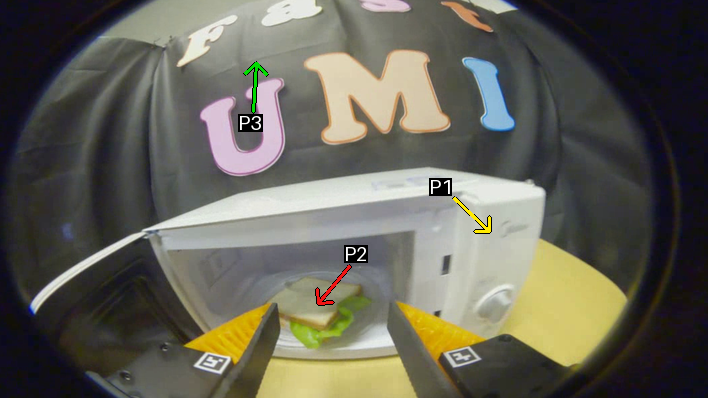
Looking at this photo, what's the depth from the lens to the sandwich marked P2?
About 29.9 centimeters
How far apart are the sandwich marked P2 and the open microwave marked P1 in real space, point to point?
About 27.3 centimeters
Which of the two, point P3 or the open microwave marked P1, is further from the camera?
Point P3
